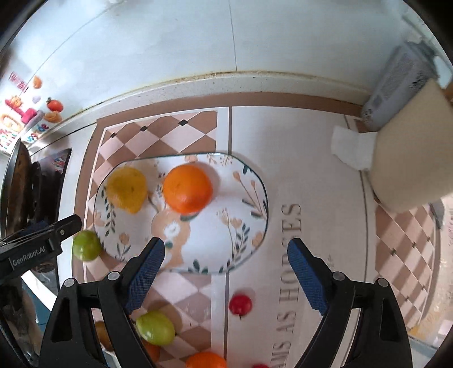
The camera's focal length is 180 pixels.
Prompt: Suppose a detector swapped the horizontal pixel positions of the white tissue and the larger orange at 187,190, with x growing rightward. Would the x-value it gives the larger orange at 187,190 be too small or too large?
Response: too large

Prompt: If this photo were flipped vertically, which side would the white tissue be on, right or left?
Response: right

Prompt: On a crowded shelf, which would be easier to squeeze into a gap, the larger orange at 187,190 or the oval patterned plate at 213,240?
Response: the larger orange

Prompt: With only a small cloth at hand, which would be easier to cover completely, the larger orange at 187,190 or the oval patterned plate at 213,240?
Response: the larger orange

